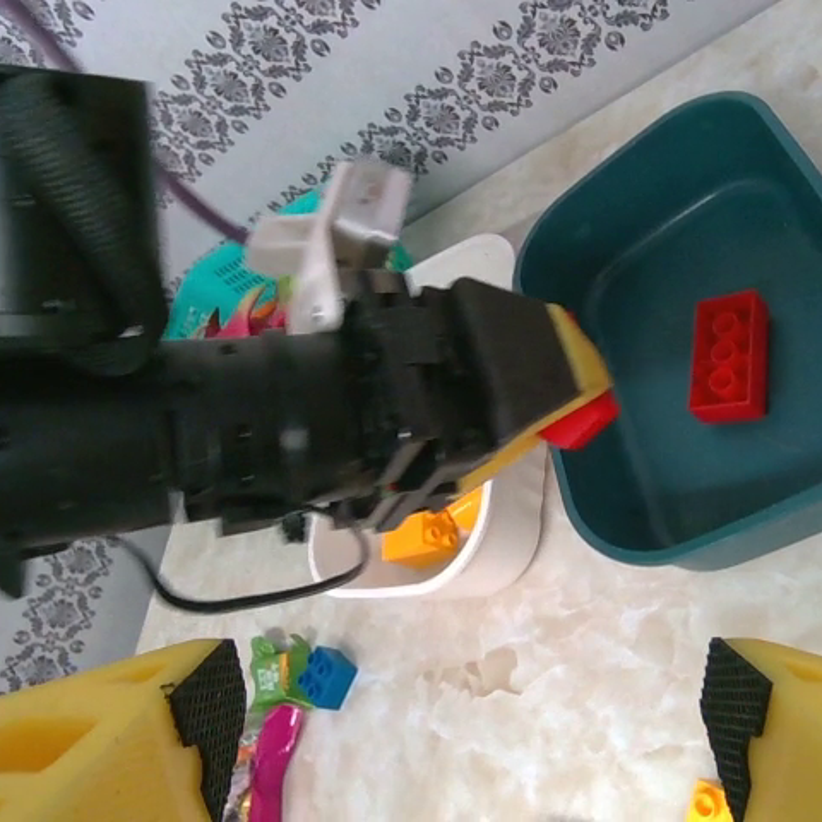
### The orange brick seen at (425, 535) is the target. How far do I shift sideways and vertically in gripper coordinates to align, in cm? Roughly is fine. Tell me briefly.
It's 3 centimeters left and 18 centimeters down.

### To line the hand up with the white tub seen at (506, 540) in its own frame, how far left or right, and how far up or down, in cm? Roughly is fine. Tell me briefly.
It's 2 centimeters right and 15 centimeters down.

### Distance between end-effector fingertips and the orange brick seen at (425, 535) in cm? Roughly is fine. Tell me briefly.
About 34 centimeters from the orange brick seen at (425, 535).

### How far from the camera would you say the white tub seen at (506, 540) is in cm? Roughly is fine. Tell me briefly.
37 centimeters.

